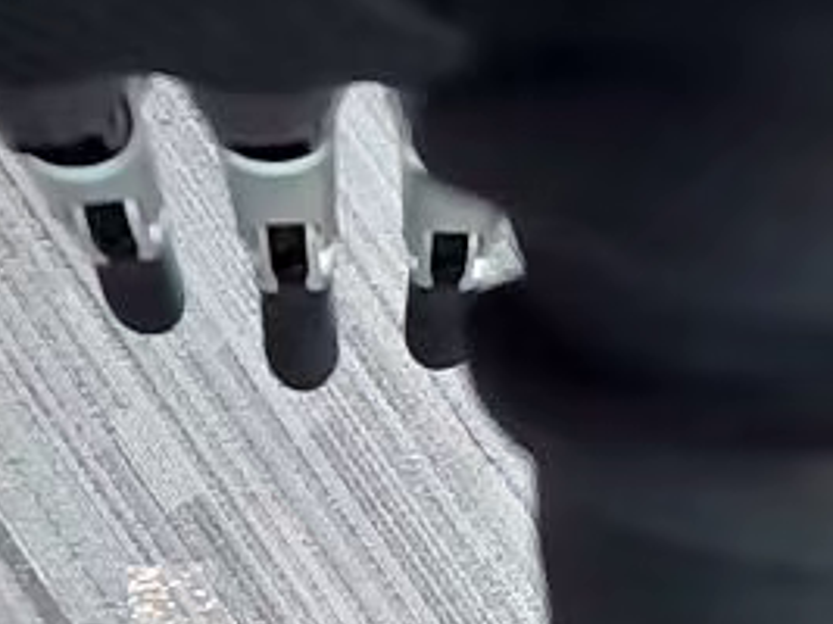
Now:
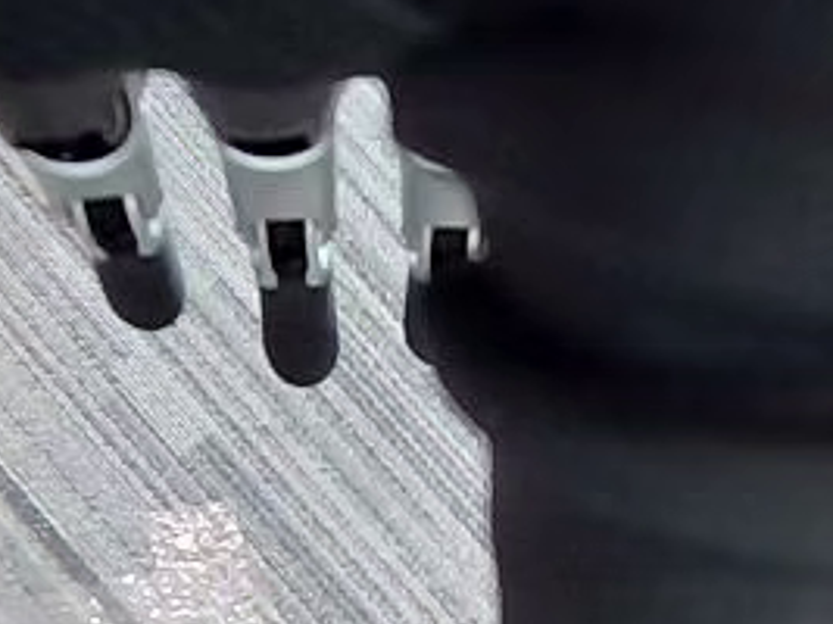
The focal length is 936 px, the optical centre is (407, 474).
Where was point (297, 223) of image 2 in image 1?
on the gripper
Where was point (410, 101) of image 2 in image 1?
on the gripper
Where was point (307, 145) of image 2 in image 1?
on the gripper
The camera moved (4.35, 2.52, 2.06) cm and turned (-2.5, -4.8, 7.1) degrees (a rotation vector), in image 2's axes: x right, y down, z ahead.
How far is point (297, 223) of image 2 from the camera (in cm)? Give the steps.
Match in image 1: it moves with the camera, so can't triangulate
Depth by eye ≈ 16.4 cm
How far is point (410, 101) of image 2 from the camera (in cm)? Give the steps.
Match in image 1: it moves with the camera, so can't triangulate
Depth by eye ≈ 7.0 cm
